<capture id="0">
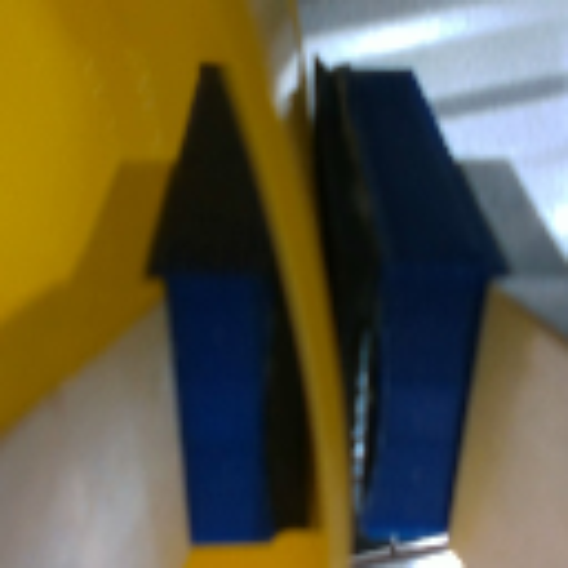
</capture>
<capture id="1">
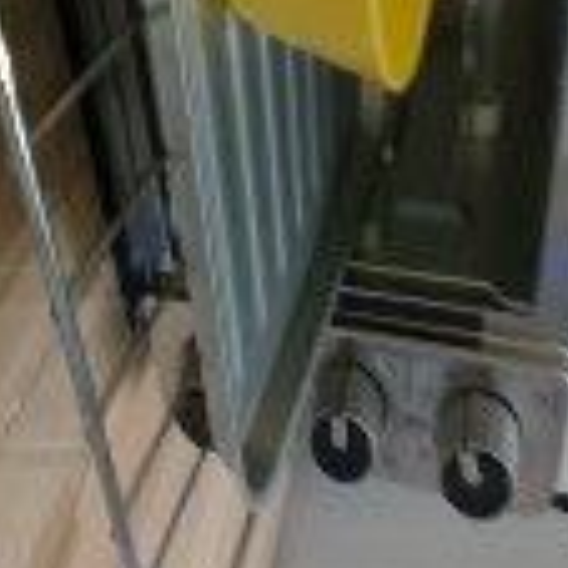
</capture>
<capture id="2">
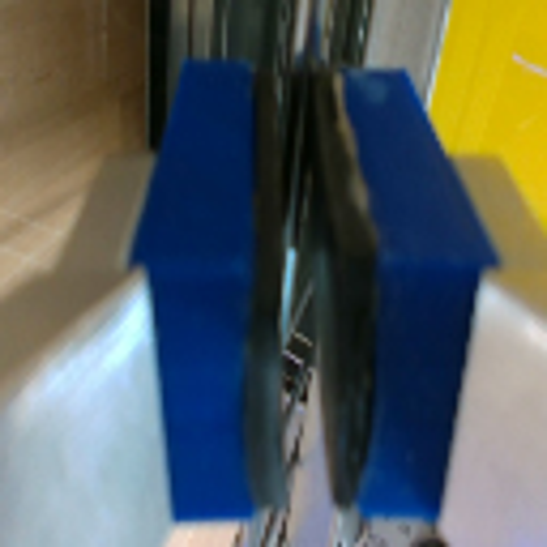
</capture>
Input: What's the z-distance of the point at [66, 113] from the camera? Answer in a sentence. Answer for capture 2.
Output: The point at [66, 113] has a depth from the camera of 18.9 centimetres.
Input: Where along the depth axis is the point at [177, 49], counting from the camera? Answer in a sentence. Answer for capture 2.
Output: The point at [177, 49] sits 23.0 centimetres from the camera.
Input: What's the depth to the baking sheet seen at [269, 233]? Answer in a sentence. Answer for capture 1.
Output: The scene depth at the baking sheet seen at [269, 233] is 22.0 centimetres.
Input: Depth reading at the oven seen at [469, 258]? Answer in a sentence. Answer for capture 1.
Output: The camera is separated from the oven seen at [469, 258] by 28.6 centimetres.
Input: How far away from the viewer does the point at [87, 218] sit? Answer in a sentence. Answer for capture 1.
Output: The distance from the camera to the point at [87, 218] comes out to 28.2 centimetres.
